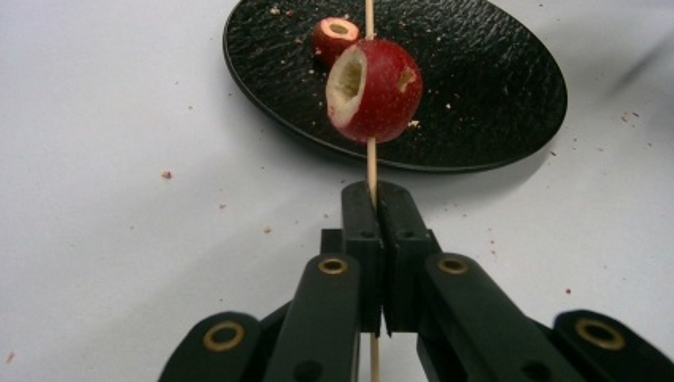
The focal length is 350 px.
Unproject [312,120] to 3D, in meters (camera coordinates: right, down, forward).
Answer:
(-0.012, -0.035, 0.168)

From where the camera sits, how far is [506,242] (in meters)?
0.162

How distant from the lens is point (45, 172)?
15.6cm

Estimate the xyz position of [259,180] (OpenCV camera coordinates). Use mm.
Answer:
(-37, -5, 166)

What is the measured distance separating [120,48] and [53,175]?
0.101 m

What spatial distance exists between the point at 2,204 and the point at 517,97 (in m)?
0.264

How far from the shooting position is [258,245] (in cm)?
14.6

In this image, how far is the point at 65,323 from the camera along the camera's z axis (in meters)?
0.121

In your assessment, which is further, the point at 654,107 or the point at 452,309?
the point at 654,107

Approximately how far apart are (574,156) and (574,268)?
0.258ft

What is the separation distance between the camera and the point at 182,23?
0.780 feet

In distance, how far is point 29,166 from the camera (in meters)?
0.156

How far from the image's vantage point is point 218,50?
0.224 m

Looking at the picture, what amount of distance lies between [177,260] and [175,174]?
4.5cm

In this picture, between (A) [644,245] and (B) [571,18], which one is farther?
(B) [571,18]

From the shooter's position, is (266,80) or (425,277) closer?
(425,277)

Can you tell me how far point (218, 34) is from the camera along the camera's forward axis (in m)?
0.235

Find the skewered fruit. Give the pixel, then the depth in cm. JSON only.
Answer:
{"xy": [374, 89], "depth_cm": 8.3}
